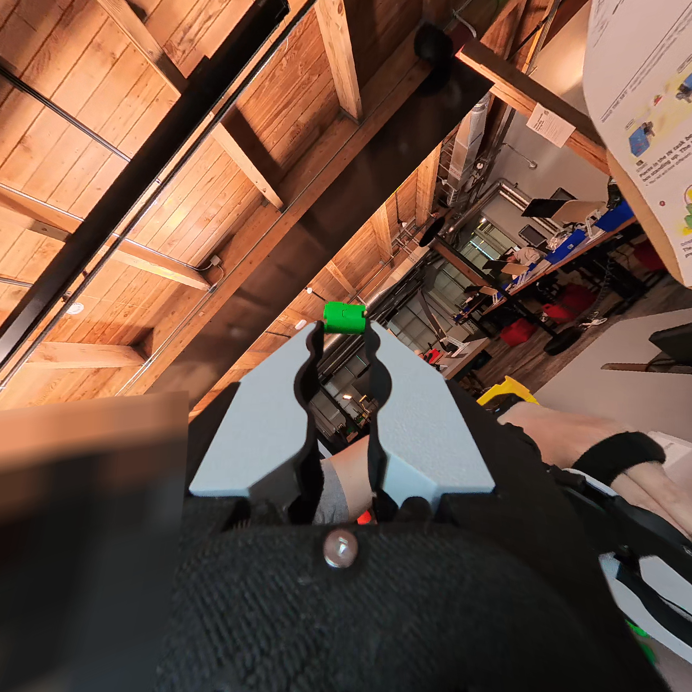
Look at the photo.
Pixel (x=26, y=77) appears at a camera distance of 60.4 inches.
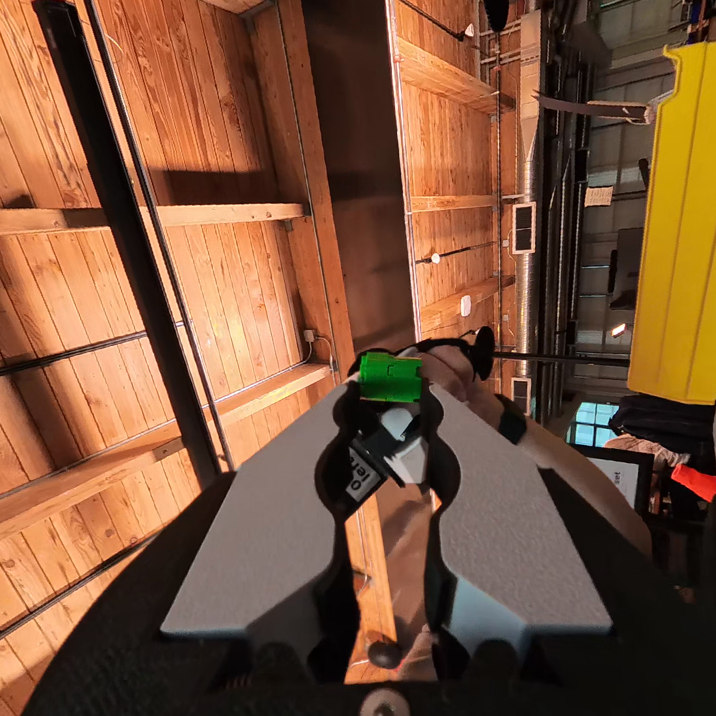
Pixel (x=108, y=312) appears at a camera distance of 102.5 inches.
